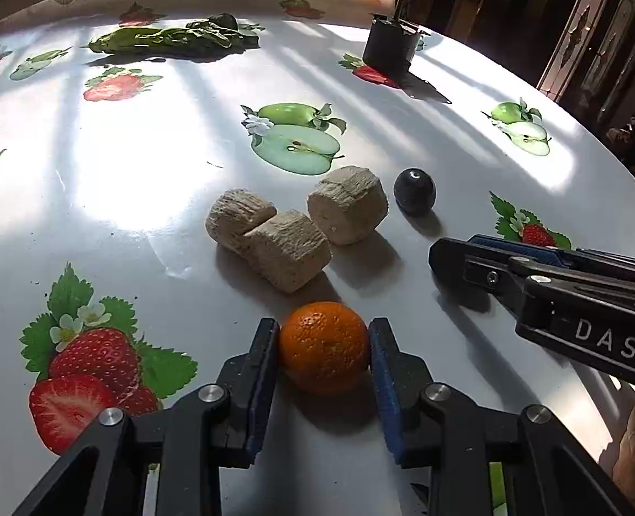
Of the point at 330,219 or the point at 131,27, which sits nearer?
the point at 330,219

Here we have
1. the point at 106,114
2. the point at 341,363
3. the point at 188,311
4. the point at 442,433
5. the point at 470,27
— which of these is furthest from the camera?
the point at 470,27

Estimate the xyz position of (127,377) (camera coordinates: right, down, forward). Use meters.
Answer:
(-0.071, 0.046, 0.108)

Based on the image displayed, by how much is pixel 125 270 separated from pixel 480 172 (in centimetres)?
24.9

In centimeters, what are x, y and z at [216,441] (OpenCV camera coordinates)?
(-2.3, 4.2, 6.7)

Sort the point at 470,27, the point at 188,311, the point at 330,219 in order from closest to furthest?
1. the point at 188,311
2. the point at 330,219
3. the point at 470,27

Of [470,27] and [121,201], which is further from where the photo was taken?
[470,27]

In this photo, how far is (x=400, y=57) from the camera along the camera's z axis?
31.8 cm

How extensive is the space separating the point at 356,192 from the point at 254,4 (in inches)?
19.17

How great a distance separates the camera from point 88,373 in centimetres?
10.4

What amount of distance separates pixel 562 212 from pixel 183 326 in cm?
29.0

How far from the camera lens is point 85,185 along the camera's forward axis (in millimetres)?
158

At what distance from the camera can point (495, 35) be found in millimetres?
984

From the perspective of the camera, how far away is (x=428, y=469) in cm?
10.7

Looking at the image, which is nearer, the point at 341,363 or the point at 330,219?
the point at 341,363

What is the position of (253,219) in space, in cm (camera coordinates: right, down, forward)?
(-2.6, -1.5, 13.4)

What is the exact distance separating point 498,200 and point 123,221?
0.24 meters

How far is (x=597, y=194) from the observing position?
0.25 metres

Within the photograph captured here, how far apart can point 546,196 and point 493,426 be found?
0.25m

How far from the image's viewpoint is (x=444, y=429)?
0.06 metres

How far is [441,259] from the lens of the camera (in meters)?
0.15

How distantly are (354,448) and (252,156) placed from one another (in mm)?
165

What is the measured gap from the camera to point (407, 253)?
0.566 ft
